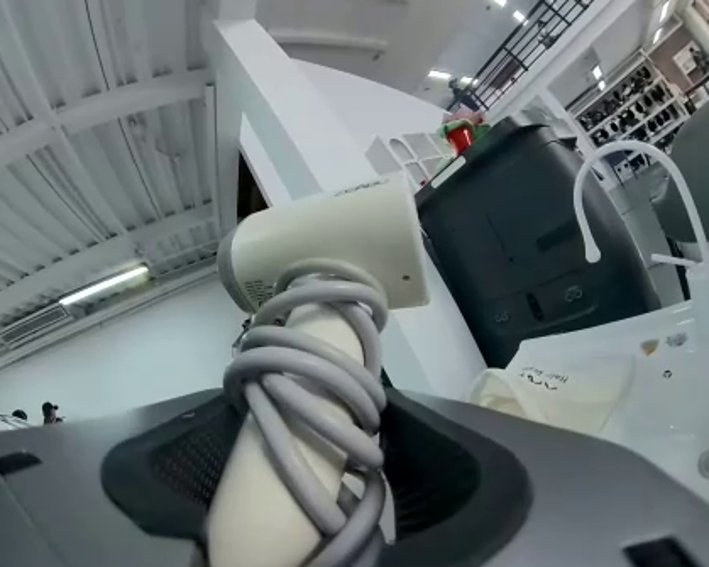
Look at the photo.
* **range to point (x=291, y=495):** 2.6 inches.
* **point (x=230, y=131) distance to camera:** 65.0 inches.
* **point (x=100, y=308) range from camera:** 113.7 inches.
* **point (x=229, y=327) distance from lens:** 146.5 inches.
* **depth of point (x=550, y=285):** 25.1 inches.
* **point (x=132, y=114) camera range:** 46.4 inches.
* **Distance (point (x=291, y=495), point (x=229, y=327)):** 165.0 inches.
